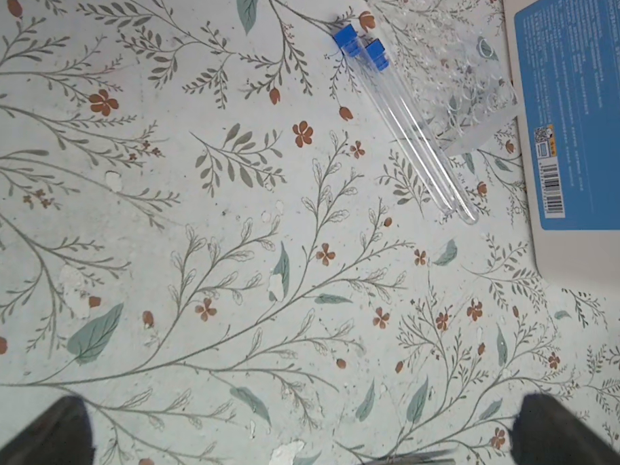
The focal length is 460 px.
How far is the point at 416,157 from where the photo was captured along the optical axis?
1.160ft

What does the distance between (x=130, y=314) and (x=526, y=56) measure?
0.367 meters

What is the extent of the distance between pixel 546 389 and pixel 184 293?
330 mm

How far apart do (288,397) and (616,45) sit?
1.052 ft

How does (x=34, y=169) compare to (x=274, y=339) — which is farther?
(x=274, y=339)

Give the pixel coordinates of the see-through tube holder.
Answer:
[445,69]

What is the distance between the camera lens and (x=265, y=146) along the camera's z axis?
11.78 inches

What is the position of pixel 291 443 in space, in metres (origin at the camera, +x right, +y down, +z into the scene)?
(-0.012, 0.121, 0.309)

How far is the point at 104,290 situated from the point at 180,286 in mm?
41

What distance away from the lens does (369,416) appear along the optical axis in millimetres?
336

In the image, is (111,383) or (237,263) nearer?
(111,383)

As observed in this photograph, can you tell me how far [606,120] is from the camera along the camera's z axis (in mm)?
326

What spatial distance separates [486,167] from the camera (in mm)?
394

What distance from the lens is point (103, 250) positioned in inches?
10.10

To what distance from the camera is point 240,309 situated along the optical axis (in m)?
0.293

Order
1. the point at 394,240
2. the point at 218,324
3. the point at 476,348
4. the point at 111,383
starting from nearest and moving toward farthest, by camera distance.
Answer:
the point at 111,383
the point at 218,324
the point at 394,240
the point at 476,348

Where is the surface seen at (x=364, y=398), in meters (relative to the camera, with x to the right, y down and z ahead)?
(0.037, 0.105, 0.334)

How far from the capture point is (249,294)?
0.295 metres
